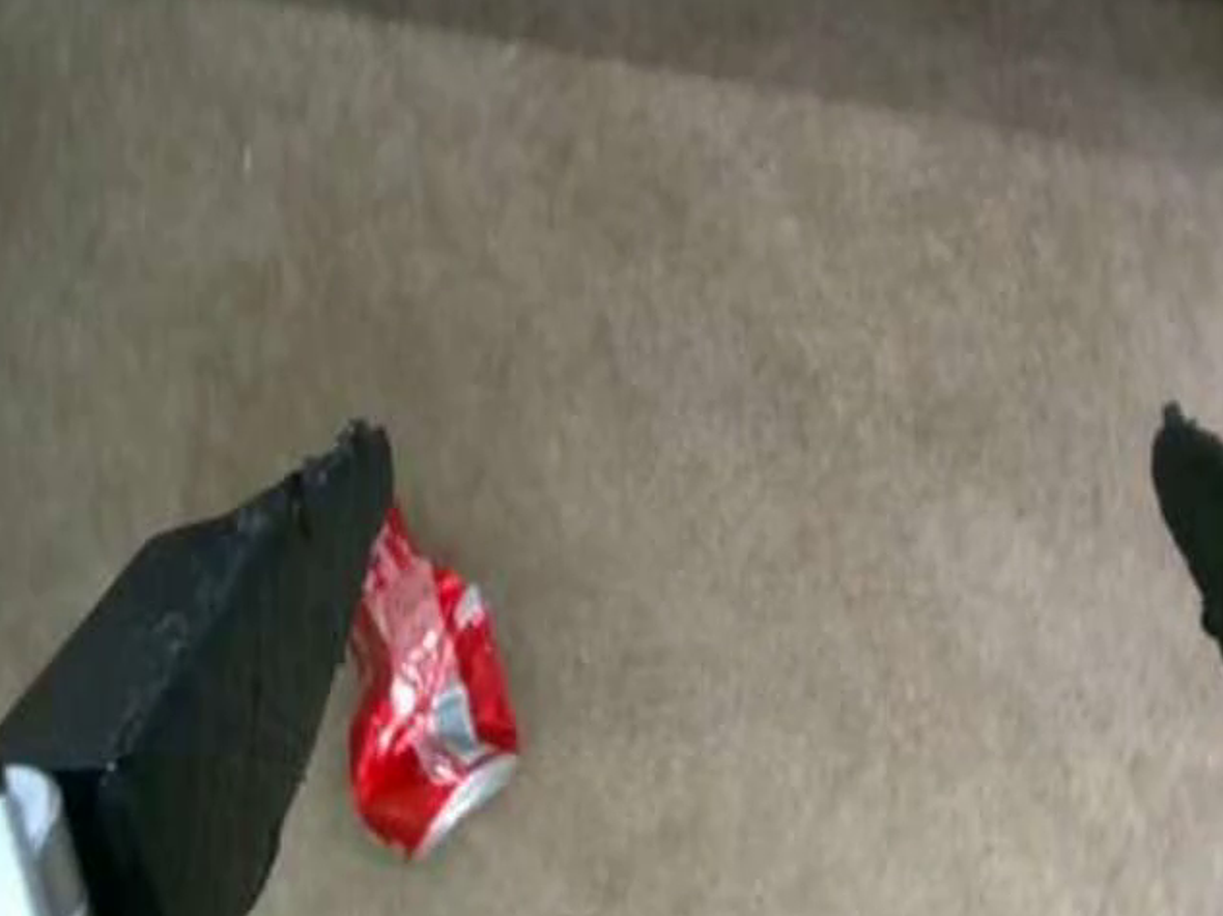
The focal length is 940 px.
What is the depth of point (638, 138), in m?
0.58
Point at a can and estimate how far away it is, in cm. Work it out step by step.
Position in the image: (427, 694)
Endpoints: (362, 682), (507, 682)
Size in the image = 507 - 362 = 145 px
Actual size ≈ 6.4 cm
Depth = focal length · actual size / size in the image = 940 · 6.4 / 145 = 41.5 cm
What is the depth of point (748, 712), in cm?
48.0
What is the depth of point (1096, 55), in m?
0.68
